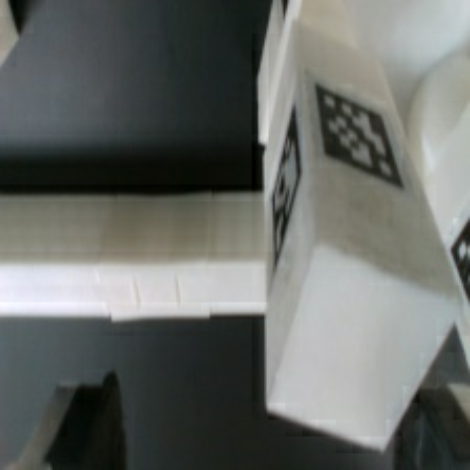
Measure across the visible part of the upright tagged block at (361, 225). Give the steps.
Actual size ≈ 4.1 cm
Edge pixels: (265, 225), (435, 225)
Apparent size = 435 − 265 = 170 px
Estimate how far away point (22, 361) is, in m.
0.237
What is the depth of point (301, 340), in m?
0.070
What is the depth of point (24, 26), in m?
0.145
